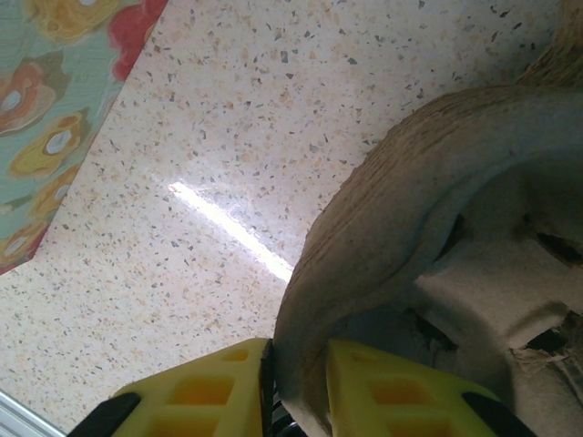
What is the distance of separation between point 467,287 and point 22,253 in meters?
0.236

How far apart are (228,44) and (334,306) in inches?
4.90

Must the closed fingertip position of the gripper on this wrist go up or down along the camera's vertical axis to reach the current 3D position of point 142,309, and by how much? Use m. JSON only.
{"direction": "down", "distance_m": 0.020}

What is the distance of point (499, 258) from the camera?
0.107m

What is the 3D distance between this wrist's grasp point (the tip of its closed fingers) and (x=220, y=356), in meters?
0.023

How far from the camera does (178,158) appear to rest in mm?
177

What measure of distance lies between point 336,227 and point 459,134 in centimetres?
3.2

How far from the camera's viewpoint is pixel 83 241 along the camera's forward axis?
211mm

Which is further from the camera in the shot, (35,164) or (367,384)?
(35,164)

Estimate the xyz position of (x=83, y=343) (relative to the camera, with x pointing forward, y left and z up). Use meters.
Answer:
(0.247, 0.146, -0.085)

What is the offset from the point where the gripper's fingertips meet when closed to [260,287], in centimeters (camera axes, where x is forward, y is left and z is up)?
(10.3, 1.9, -0.1)

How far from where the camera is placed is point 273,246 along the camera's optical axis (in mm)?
184

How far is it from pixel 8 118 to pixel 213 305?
0.131 metres

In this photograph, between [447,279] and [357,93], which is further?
[357,93]

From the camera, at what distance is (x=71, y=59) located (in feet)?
0.422

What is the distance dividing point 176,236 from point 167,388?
138 millimetres

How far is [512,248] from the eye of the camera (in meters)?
0.105

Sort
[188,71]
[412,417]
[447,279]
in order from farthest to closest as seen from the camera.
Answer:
1. [188,71]
2. [447,279]
3. [412,417]

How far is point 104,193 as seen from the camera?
19.5cm

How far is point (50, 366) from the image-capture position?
265mm

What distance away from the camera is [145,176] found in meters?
0.185

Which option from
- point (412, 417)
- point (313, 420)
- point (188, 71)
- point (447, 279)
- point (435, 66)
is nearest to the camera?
point (412, 417)

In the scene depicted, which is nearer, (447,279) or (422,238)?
(422,238)

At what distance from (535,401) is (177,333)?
0.616 feet

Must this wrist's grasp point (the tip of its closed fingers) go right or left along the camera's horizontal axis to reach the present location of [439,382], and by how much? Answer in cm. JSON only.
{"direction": "right", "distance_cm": 2.6}

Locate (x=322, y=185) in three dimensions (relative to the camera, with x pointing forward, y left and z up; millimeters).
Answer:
(167, -14, 17)

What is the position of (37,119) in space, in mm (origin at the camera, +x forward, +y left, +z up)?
(136, 98, 39)
